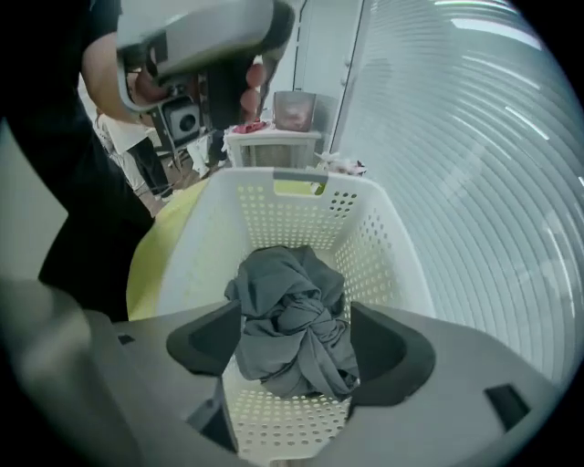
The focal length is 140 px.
Question: Do you have the basket in sight? Answer yes or no.
Answer: yes

Question: Checking: how far is the surface at (298, 227) from the surface at (380, 258)?
Answer: roughly 15.2 cm

